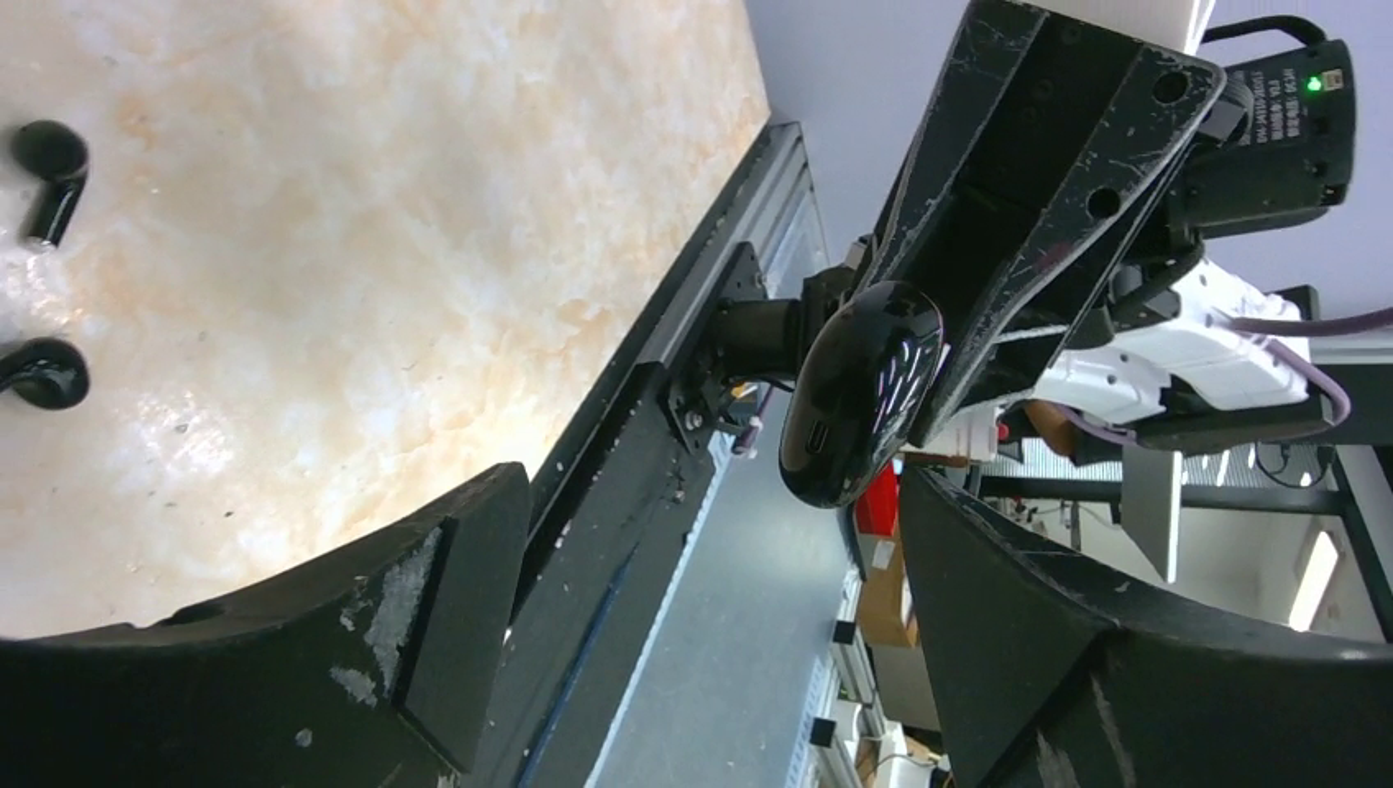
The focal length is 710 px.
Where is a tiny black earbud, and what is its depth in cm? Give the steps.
Position in the image: (45, 146)
Endpoints: (44, 120), (63, 235)
Apparent span = √((63 − 44)² + (235 − 120)²) = 117 px
Physical span ≈ 2.8 cm
Depth = focal length × physical span ÷ apparent span = 710 × 2.8 ÷ 117 = 17.0 cm
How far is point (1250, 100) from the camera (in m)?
0.25
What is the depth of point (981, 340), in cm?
17.7
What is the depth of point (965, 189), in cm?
21.2
